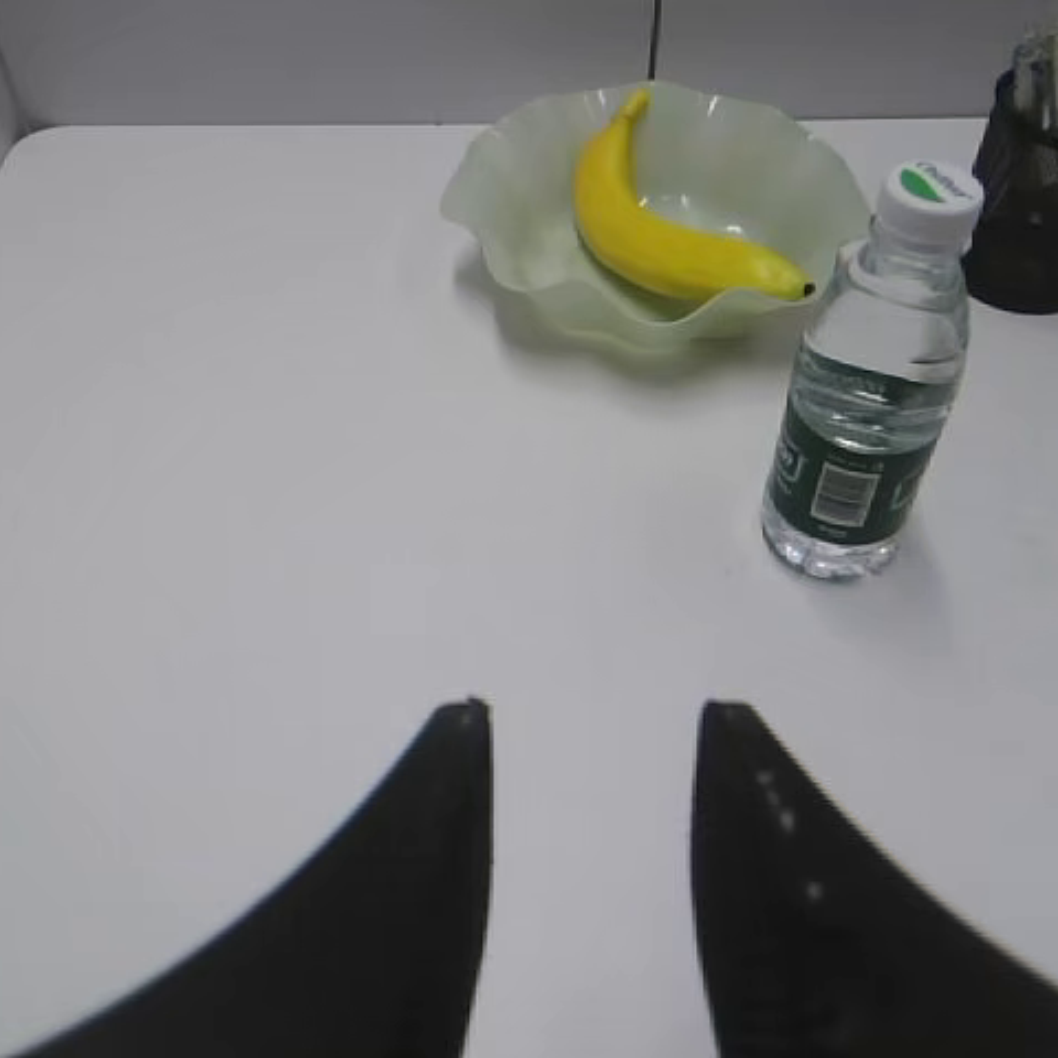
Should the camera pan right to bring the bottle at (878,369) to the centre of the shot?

yes

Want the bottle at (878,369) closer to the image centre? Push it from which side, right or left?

right

